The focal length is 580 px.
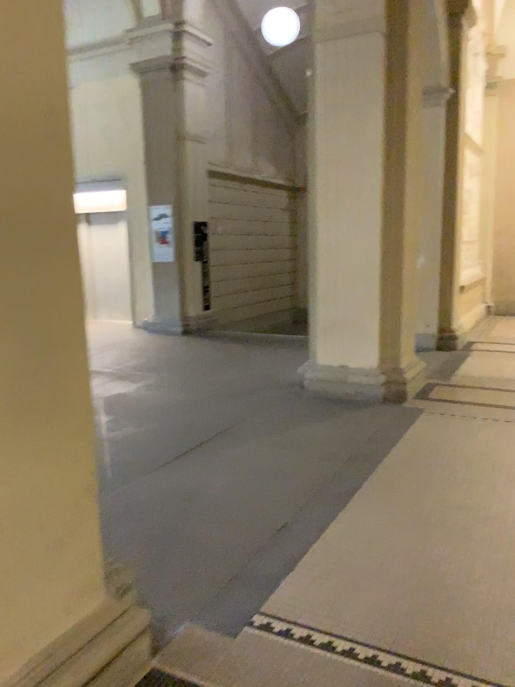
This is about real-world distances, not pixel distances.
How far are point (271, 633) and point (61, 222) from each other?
1569mm

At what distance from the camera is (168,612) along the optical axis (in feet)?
7.34

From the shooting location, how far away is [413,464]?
3.61 m

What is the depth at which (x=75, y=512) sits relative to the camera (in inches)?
68.1

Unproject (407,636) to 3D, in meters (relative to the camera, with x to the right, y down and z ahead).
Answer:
(0.53, 1.04, 2.05)

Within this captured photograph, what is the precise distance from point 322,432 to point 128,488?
5.20 ft

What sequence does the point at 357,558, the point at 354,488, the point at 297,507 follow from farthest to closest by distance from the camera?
the point at 354,488, the point at 297,507, the point at 357,558

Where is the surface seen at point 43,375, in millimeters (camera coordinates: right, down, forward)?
(-596, 95, 1594)

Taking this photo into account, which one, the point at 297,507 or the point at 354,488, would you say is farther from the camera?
the point at 354,488

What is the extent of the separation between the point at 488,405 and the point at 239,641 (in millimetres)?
3484

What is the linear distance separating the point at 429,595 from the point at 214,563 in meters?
0.92

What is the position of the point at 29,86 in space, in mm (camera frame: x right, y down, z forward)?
(-595, -664, 1499)

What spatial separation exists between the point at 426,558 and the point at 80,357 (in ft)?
5.78

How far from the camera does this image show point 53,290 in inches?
63.1

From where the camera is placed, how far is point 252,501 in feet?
10.4

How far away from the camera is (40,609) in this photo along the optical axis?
1634mm

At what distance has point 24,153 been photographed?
4.91ft

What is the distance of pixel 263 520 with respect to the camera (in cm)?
294

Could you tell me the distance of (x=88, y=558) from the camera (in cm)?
179

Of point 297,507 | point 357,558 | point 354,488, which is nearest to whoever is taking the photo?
point 357,558

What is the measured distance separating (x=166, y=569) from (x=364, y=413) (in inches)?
103
